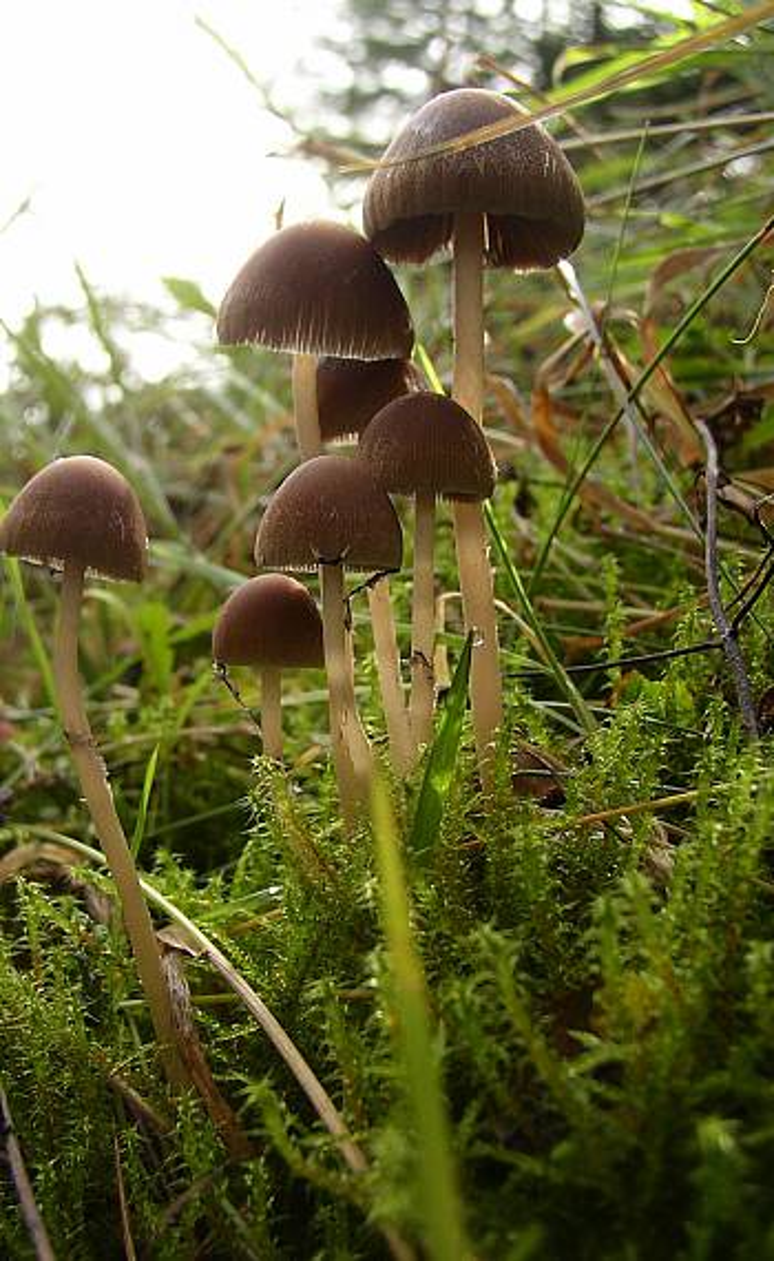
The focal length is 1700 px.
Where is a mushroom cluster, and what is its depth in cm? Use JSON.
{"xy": [390, 401], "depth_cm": 24.8}
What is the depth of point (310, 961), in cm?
20.6
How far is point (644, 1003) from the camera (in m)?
0.171
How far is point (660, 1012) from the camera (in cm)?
17.1
